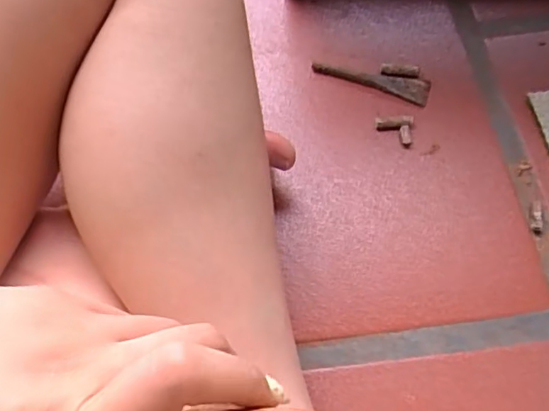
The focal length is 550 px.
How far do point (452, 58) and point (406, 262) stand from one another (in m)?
0.206

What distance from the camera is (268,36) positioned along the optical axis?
0.501 metres

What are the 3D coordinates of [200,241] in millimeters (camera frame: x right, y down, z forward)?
(-38, 18, 284)

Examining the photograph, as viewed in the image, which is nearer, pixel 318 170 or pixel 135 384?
pixel 135 384

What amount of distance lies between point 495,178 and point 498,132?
1.77 inches

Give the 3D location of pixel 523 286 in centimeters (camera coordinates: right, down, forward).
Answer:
(17.6, 5.7, 39.1)

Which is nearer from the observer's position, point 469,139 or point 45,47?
point 45,47

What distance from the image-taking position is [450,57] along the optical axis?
0.495 m

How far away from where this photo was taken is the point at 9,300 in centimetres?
18.3

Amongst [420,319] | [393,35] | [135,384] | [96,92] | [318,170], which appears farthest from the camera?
[393,35]

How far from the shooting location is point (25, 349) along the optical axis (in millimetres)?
170

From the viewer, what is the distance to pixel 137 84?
0.918ft

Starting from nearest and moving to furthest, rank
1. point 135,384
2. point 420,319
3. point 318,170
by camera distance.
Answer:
point 135,384, point 420,319, point 318,170

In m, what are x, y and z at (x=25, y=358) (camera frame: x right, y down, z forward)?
(-0.076, 0.046, 0.168)

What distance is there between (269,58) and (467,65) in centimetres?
17.6

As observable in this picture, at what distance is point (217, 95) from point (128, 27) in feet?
0.186

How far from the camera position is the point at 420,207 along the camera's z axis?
1.385ft

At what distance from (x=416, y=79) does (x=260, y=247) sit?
24.4 centimetres

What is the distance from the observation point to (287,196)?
0.426 m

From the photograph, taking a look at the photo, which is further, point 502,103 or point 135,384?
point 502,103

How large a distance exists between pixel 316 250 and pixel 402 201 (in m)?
0.078

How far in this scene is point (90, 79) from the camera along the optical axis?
286 mm

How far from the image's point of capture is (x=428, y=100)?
47.1 cm
